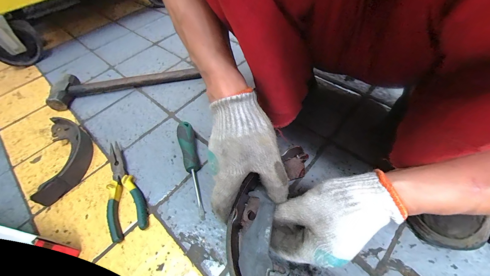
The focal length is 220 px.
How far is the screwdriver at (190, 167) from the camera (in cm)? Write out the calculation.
Edges: (183, 121), (203, 220)
Physical size across the line of sight ≈ 17.8 cm
Size in pixels = √((203 - 183)² + (220 - 121)²) = 101 px
Distance from the camera = focal length · physical size / size in pixels = 220 · 17.8 / 101 = 38.8 cm
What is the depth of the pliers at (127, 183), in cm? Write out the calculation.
Edges: (110, 144), (124, 237)
Physical size across the line of sight ≈ 16.7 cm
Size in pixels = √((124 - 110)² + (237 - 144)²) = 94 px
Distance from the camera = focal length · physical size / size in pixels = 220 · 16.7 / 94 = 39.1 cm
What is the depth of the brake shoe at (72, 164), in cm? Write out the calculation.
Edges: (70, 120), (48, 206)
Physical size across the line of sight ≈ 17.5 cm
Size in pixels = √((70 - 48)² + (206 - 120)²) = 89 px
Distance from the camera = focal length · physical size / size in pixels = 220 · 17.5 / 89 = 43.3 cm
